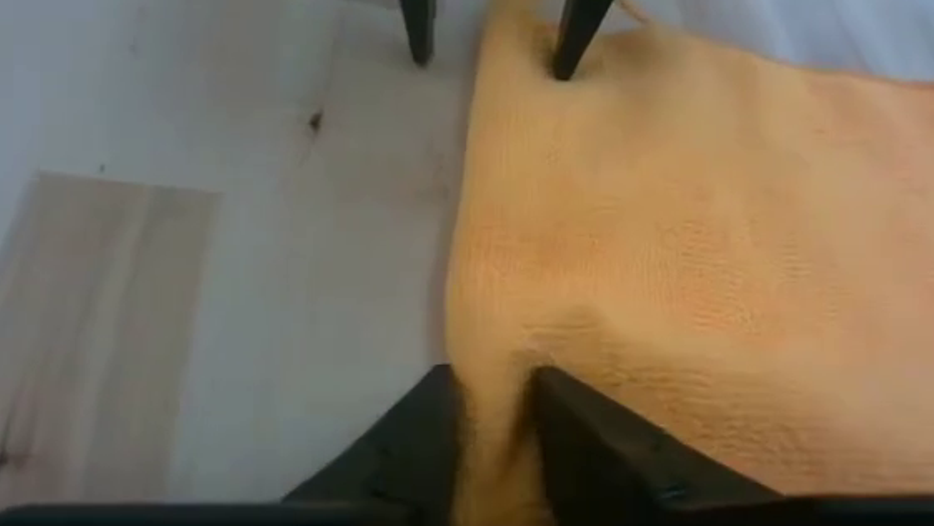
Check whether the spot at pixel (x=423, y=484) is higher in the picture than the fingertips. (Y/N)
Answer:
N.
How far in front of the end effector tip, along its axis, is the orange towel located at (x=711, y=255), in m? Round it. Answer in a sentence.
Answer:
The along-axis distance from the fingertips to the orange towel located at (x=711, y=255) works out to 0.02 meters.
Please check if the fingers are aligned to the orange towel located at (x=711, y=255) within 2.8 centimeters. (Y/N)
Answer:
N
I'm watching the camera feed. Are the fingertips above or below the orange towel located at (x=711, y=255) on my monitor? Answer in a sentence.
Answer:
In the image, the fingertips are below the orange towel located at (x=711, y=255).
